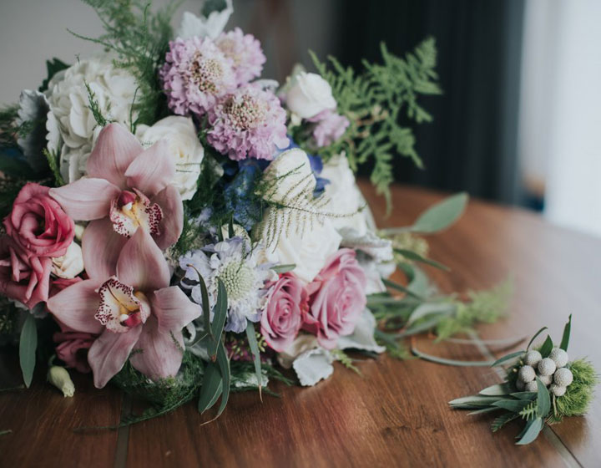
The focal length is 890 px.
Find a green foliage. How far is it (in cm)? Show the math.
Pixel: (380, 109)
Edges: (351, 166), (430, 38)
Span in pixels = sqrt((430 - 351)^2 + (166 - 38)^2) = 150 px
Real span ≈ 12.1 cm
Depth = focal length * real span / span in pixels = 890 * 12.1 / 150 = 71.8 cm
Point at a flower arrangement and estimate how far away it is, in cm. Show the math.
Pixel: (536, 389)
Edges: (452, 407), (591, 365)
Span in pixels = sqrt((591 - 452)^2 + (407 - 365)^2) = 145 px
Real span ≈ 9.3 cm
Depth = focal length * real span / span in pixels = 890 * 9.3 / 145 = 57.1 cm
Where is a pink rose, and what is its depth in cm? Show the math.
Pixel: (335, 298)
Edges: (323, 346), (350, 249)
Span in pixels = sqrt((350 - 323)^2 + (346 - 249)^2) = 101 px
Real span ≈ 7.0 cm
Depth = focal length * real span / span in pixels = 890 * 7.0 / 101 = 61.7 cm
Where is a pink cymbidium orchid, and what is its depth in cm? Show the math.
Pixel: (129, 312)
Edges: (136, 231), (138, 369)
Span in pixels = sqrt((138 - 136)^2 + (369 - 231)^2) = 138 px
Real span ≈ 8.7 cm
Depth = focal length * real span / span in pixels = 890 * 8.7 / 138 = 56.1 cm
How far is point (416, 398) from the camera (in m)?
0.600
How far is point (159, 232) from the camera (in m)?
0.564
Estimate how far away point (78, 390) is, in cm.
59.3
